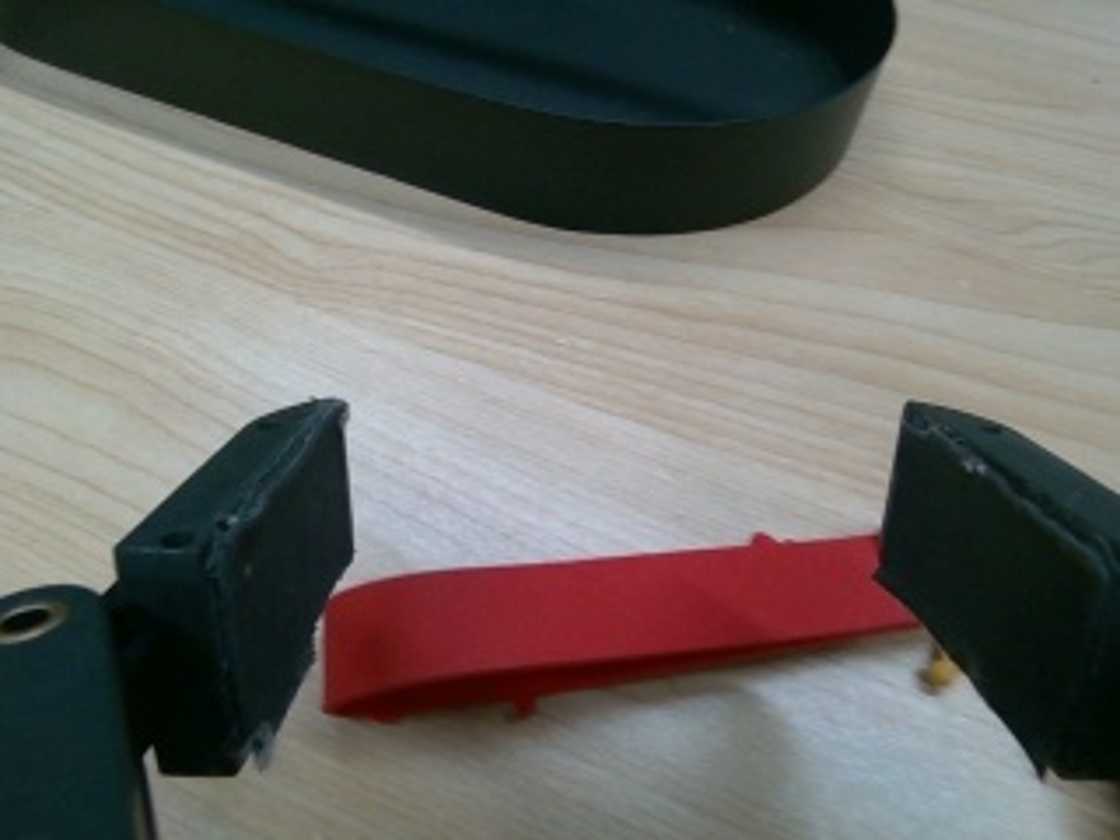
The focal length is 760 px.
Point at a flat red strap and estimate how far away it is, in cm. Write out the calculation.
Pixel: (621, 621)
Opposite edges: (607, 558), (621, 683)
Size in pixels = sqrt((621 - 607)**2 + (683 - 558)**2) = 126 px
True size ~ 2.0 cm
Depth = focal length * true size / size in pixels = 760 * 2.0 / 126 = 12.1 cm
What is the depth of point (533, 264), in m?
0.18
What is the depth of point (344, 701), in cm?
10.6
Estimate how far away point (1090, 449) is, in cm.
15.5
